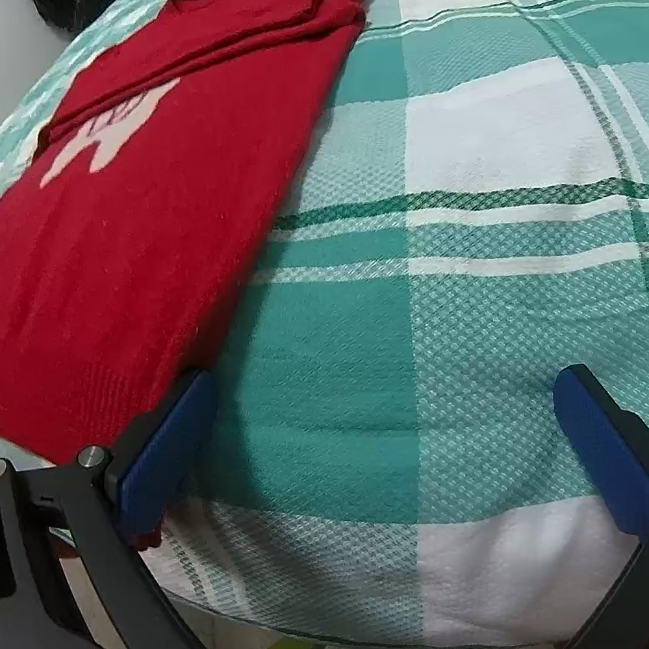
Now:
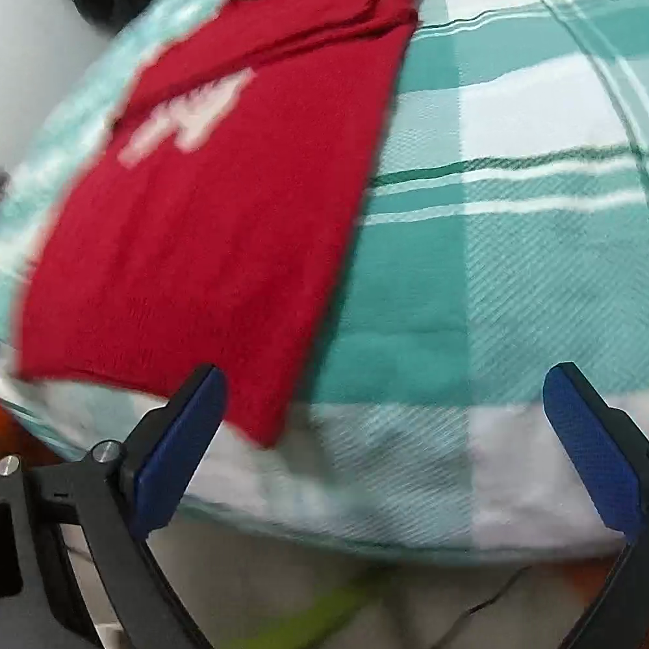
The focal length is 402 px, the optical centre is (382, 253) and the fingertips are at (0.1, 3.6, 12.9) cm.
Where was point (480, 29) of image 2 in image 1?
[435, 30]
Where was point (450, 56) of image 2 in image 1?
[398, 61]
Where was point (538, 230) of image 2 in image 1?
[504, 301]
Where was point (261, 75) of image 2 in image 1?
[187, 83]
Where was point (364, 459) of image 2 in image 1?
[286, 565]
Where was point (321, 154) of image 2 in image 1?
[235, 182]
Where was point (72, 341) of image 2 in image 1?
out of view
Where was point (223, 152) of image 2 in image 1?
[134, 173]
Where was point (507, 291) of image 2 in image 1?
[466, 384]
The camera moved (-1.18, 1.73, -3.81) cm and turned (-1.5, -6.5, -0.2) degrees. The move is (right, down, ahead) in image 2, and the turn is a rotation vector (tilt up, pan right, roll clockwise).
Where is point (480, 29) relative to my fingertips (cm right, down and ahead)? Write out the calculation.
Same point in image 1: (435, 30)
Lens distortion: too large to triangulate
Depth by eye ≈ 24.0 cm
Right of the camera ≈ 6.8 cm
Down from the camera ≈ -15.4 cm
Offset = (right, down, depth) − fingertips = (6.8, -15.4, 24.0) − (0.1, 3.6, 12.9) = (6.7, -19.0, 11.1) cm
Between the fingers? no
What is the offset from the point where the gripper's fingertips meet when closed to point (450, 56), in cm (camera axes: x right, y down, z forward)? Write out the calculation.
Same point in image 1: (398, 61)
Lens distortion: too large to triangulate
Depth by eye ≈ 22.9 cm
Right of the camera ≈ 4.3 cm
Down from the camera ≈ -12.4 cm
Offset = (right, down, depth) − fingertips = (4.3, -12.4, 22.9) − (0.1, 3.6, 12.9) = (4.2, -16.0, 10.0) cm
Between the fingers? no
